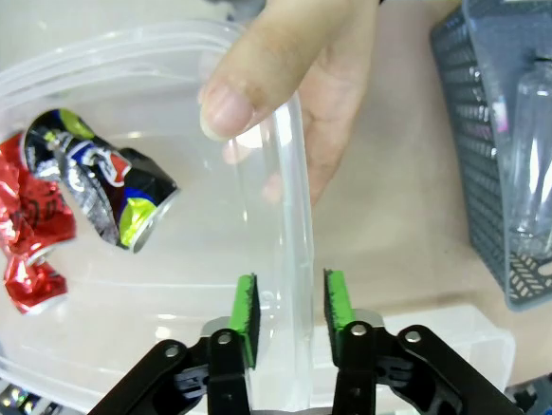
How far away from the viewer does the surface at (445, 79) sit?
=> 12.7in from the camera.
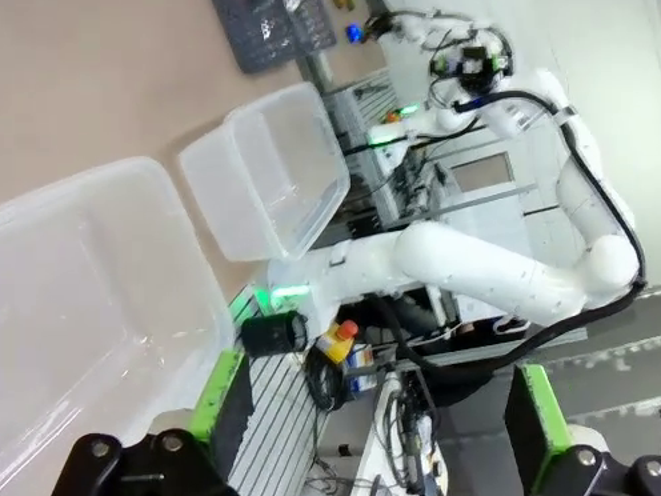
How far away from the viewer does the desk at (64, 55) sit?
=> 17.6in from the camera.
